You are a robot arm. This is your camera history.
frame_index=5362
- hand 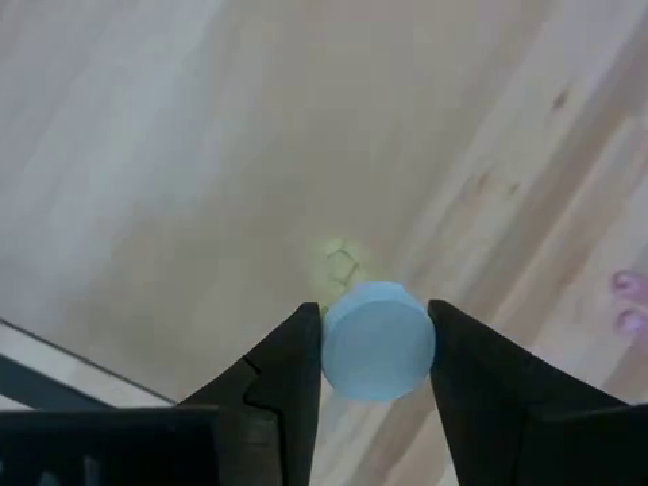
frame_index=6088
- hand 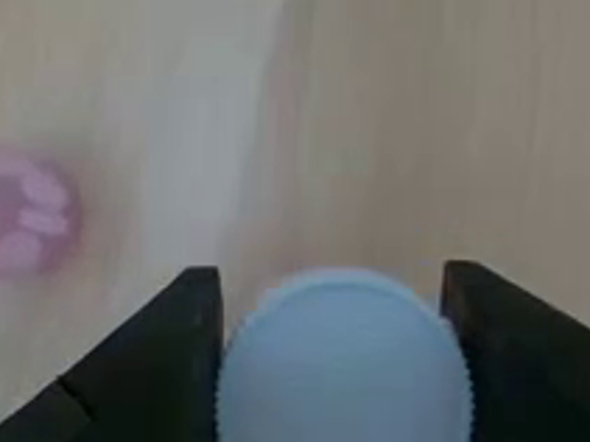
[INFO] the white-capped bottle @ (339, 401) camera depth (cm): 9.5
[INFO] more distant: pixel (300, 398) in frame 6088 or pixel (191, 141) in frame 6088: pixel (191, 141) in frame 6088
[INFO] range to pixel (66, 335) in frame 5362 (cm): 16.4
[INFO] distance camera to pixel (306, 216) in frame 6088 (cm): 15.9
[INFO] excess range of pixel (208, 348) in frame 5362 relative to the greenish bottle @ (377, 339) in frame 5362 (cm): 7.8
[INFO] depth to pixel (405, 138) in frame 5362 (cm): 17.3
